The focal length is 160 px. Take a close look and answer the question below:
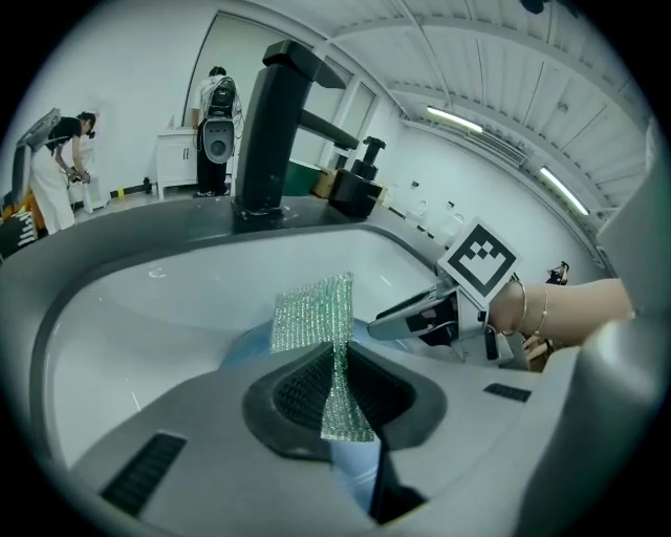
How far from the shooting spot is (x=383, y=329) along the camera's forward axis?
7.45 inches

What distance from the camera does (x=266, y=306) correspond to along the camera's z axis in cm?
19.2

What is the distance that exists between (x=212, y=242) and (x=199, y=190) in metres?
2.191

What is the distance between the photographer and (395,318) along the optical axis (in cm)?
17.7

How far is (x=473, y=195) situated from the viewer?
2.725 meters

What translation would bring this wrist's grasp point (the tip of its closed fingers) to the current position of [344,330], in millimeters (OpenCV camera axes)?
(-1, -3, 10)

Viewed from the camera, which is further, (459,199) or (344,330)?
(459,199)

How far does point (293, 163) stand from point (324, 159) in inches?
51.64

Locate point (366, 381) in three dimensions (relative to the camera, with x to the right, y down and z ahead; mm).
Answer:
(19, 70, 84)

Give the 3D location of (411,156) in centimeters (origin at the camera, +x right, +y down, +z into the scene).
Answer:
(195.4, -285.1, 336.6)

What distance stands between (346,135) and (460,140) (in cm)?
434.5

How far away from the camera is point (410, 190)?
3.655 metres

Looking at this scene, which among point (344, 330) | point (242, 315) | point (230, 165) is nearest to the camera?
point (344, 330)

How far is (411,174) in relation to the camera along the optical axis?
3.518m

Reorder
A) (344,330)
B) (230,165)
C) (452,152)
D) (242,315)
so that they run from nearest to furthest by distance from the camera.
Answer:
(344,330), (242,315), (230,165), (452,152)

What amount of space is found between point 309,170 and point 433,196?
118.46 inches

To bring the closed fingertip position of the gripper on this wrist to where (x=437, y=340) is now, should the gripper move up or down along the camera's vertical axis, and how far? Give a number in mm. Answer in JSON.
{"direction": "down", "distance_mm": 42}

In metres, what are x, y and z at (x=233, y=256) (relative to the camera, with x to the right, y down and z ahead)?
(-0.100, -0.010, 0.139)

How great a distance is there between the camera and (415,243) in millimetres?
291

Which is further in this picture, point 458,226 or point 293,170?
point 458,226

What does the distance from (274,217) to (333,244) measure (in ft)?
0.332

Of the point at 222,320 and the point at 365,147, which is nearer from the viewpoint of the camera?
the point at 222,320

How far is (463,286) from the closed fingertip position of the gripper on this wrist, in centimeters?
11.7

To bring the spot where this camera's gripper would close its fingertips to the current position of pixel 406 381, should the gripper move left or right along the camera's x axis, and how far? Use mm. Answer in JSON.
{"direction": "right", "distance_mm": 24}

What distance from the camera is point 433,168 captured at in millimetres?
3119

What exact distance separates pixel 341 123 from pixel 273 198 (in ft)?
11.642

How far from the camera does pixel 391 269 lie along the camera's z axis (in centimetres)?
28.7
